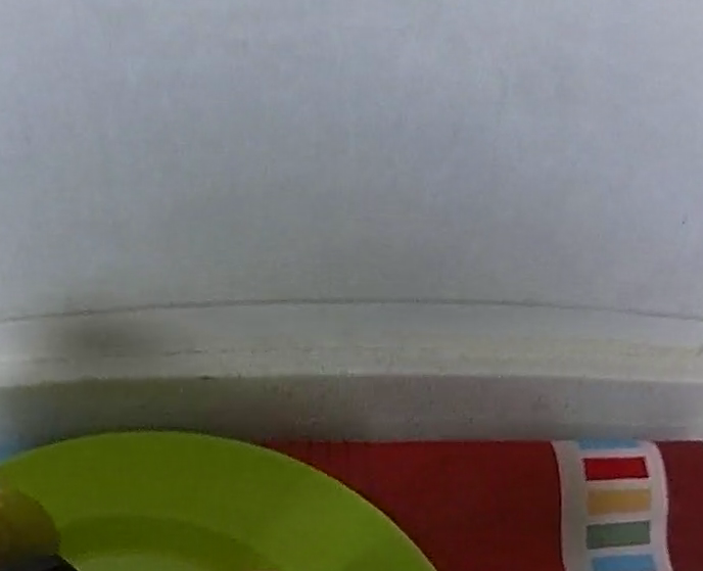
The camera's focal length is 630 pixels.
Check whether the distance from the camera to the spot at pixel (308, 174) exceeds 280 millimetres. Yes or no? No
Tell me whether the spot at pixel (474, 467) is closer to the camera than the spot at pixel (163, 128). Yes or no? No
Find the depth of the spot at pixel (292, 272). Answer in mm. Its depth is about 209 millimetres.
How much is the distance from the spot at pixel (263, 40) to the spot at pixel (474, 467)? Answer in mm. Somewhere around 155 millimetres.
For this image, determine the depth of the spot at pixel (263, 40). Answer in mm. Estimated at 166 millimetres.
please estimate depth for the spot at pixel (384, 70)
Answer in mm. Maybe 174 millimetres.
